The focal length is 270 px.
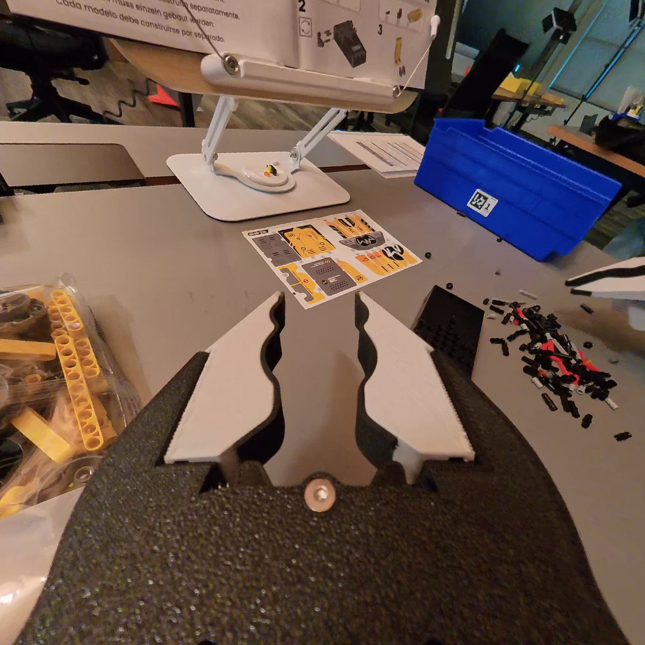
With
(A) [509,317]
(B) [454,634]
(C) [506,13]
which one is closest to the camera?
(B) [454,634]

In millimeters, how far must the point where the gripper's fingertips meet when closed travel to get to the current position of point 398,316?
152

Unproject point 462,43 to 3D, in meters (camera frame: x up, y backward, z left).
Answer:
(4.725, -4.578, -2.373)

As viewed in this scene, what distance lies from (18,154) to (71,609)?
1.506 ft

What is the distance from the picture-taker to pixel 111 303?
0.21m

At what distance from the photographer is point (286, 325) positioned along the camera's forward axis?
240 mm

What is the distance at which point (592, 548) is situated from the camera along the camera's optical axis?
0.592 ft

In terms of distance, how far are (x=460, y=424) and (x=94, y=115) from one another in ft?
8.12

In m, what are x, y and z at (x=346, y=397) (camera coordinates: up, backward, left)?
(-0.058, -0.209, -0.018)

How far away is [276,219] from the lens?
34.2cm

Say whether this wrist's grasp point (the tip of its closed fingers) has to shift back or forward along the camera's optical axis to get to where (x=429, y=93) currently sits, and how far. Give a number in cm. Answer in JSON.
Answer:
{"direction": "forward", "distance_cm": 19.3}

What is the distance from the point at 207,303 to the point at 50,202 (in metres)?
0.20

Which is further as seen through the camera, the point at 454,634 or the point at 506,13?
the point at 506,13

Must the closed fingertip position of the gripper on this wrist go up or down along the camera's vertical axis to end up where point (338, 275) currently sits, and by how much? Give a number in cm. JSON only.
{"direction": "up", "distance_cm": 3.7}

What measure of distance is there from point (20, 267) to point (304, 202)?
29.5 cm

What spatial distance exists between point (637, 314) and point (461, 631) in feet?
1.24

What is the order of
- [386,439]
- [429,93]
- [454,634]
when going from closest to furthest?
1. [454,634]
2. [386,439]
3. [429,93]

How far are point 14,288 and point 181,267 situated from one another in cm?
11.1

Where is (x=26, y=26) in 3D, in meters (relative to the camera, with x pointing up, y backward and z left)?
(1.316, -1.203, 1.316)

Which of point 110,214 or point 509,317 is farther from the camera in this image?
point 509,317

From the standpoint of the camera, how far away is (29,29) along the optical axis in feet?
3.93

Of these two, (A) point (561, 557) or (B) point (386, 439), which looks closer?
(A) point (561, 557)

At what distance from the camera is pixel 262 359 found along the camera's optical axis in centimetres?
9.0

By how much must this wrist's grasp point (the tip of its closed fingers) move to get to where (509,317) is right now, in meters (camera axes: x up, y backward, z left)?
(-0.009, -0.161, -0.217)

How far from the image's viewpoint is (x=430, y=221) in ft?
1.45

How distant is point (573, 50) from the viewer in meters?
4.56

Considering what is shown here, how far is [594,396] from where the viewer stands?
0.883 feet
